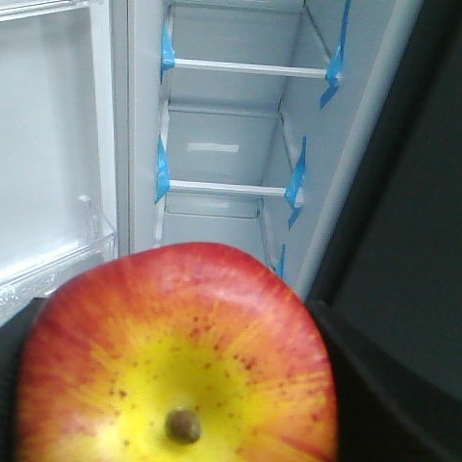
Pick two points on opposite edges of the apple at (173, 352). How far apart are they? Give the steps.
Real span ≈ 5.8 cm
Edge pixels: (24, 352), (325, 352)
Apparent span = 325 - 24 = 301 px
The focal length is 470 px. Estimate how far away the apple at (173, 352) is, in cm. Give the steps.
Distance from the camera = focal length · real span / apparent span = 470 · 5.8 / 301 = 9.1 cm
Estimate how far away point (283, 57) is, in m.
1.129
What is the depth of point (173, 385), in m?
0.087
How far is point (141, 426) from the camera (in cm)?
8.2
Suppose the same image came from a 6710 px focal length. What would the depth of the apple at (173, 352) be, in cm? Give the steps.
Distance from the camera = focal length · real span / apparent span = 6710 · 5.8 / 301 = 129.3 cm
